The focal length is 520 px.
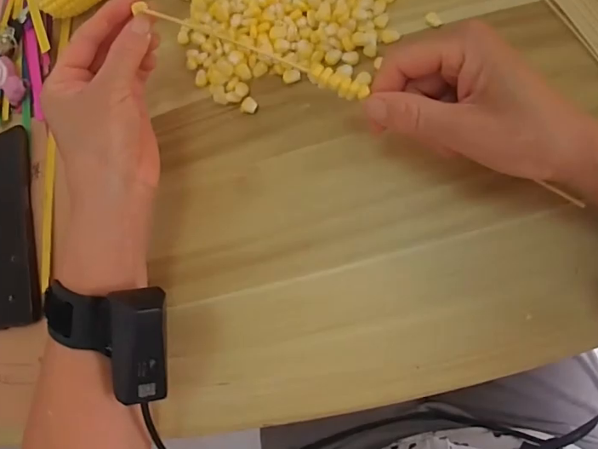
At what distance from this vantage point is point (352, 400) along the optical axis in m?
0.31

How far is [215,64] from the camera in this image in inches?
13.97

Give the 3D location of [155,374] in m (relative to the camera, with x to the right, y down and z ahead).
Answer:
(-0.080, 0.085, 0.279)

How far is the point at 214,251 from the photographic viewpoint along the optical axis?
0.35 m

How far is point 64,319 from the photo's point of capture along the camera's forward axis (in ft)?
0.93

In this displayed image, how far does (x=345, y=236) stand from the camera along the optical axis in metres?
0.33

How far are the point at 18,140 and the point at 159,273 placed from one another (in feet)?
0.54

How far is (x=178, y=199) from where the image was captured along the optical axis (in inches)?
14.22

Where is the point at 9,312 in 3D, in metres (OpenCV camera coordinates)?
(-0.227, 0.070, 0.362)

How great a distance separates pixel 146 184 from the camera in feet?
1.00

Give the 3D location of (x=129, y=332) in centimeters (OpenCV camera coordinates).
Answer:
(-9.1, 5.8, 26.8)

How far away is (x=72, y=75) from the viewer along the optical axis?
29.6 centimetres

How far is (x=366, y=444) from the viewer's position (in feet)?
1.44

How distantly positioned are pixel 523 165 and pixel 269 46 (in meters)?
0.19
